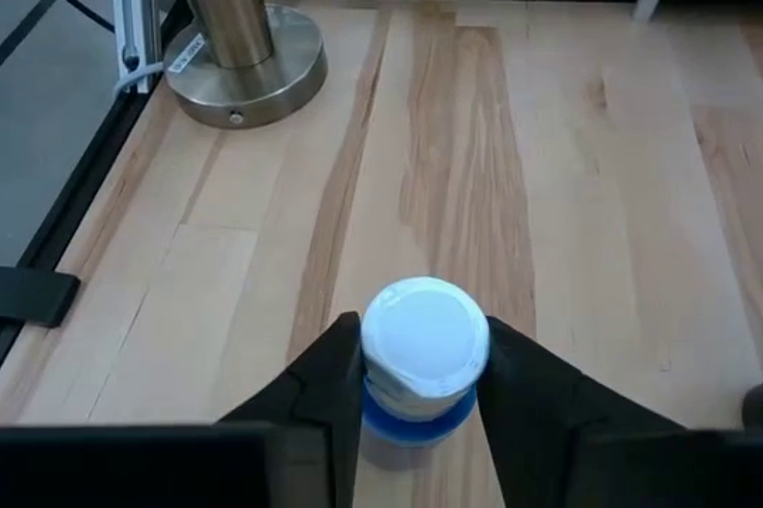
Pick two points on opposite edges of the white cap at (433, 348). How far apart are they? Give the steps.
Physical size ≈ 2.4 cm
Edges: (363, 348), (488, 348)
Apparent size = 488 - 363 = 125 px
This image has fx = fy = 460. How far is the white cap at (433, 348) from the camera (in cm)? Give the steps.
Depth = focal length · physical size / apparent size = 460 · 2.4 / 125 = 8.8 cm
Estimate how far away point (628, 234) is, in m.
0.218
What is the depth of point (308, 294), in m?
0.213
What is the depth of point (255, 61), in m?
0.270
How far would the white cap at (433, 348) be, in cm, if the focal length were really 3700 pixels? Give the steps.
Depth = focal length · physical size / apparent size = 3700 · 2.4 / 125 = 71.0 cm
